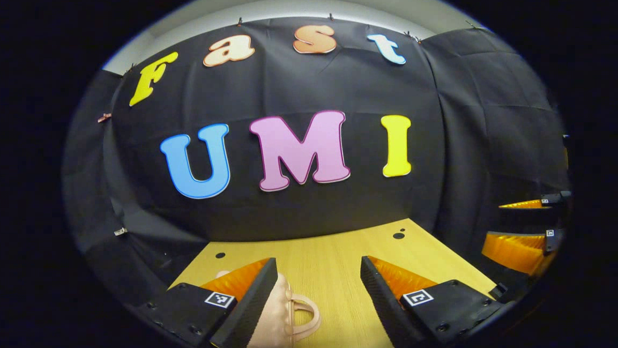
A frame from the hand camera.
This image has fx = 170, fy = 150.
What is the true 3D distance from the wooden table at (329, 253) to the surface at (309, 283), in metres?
approx. 0.195 metres

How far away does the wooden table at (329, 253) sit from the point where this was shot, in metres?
approx. 0.645 metres

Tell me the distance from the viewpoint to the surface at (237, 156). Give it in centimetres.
approx. 63.5 centimetres

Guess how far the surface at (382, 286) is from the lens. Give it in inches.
approx. 3.1 inches

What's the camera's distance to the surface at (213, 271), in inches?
approx. 21.6 inches

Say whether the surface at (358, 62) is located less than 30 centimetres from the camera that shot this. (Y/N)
N

